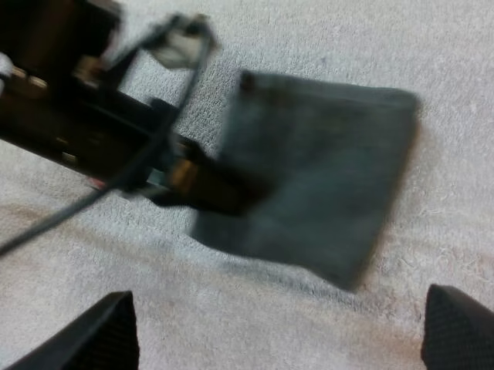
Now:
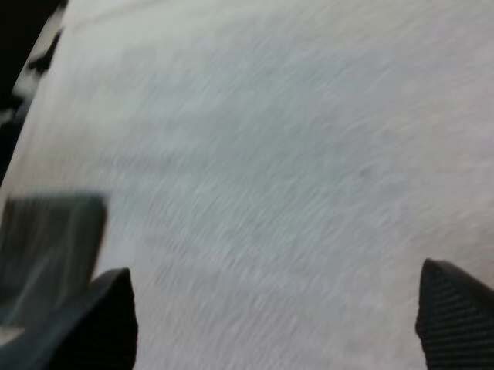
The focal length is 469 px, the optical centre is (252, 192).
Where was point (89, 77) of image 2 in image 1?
out of view
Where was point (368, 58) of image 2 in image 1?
out of view
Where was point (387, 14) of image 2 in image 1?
out of view
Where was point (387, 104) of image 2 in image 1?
out of view
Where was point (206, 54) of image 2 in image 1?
out of view
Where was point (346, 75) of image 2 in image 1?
out of view
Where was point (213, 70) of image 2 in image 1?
out of view
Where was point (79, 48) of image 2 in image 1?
out of view
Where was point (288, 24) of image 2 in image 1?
out of view
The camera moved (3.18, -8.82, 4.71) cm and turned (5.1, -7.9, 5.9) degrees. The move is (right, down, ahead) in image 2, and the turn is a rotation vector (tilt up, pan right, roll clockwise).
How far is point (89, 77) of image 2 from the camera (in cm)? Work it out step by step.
In image 1: out of view, so can't triangulate
Depth ≈ 61.5 cm
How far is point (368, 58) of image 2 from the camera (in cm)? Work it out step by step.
In image 1: out of view, so can't triangulate
Depth ≈ 39.4 cm
